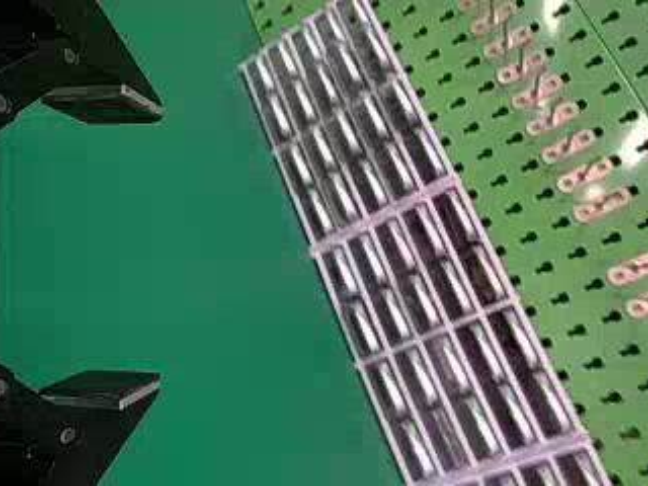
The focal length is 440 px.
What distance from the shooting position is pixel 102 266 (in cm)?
34.5

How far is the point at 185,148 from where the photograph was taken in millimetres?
498

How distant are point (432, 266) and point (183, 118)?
347mm

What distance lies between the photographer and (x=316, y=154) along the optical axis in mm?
626

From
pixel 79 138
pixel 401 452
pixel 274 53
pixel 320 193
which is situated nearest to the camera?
pixel 79 138

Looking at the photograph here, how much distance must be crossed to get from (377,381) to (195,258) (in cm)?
28.1

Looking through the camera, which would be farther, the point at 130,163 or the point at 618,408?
the point at 618,408

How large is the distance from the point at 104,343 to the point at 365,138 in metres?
0.407

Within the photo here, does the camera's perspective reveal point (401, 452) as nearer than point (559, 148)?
Yes

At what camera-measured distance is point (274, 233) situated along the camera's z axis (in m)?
0.574

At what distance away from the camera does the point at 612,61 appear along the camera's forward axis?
61.9 centimetres

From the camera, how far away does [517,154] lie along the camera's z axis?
0.662 m

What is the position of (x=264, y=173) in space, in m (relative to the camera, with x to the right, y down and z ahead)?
(-0.082, -0.097, 0.620)

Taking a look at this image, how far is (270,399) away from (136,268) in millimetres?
178

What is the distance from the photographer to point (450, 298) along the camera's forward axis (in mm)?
529

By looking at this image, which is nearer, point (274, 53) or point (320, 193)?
point (320, 193)

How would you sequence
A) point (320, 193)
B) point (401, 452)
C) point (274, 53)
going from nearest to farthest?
1. point (401, 452)
2. point (320, 193)
3. point (274, 53)

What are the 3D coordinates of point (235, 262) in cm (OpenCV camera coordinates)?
(-9.5, 2.1, 48.3)

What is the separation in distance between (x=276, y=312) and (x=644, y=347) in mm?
503

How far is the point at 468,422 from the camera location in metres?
0.507

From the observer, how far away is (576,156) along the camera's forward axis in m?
0.625

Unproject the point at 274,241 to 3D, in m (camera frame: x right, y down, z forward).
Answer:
(-0.062, -0.001, 0.566)

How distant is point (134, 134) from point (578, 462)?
57.3cm
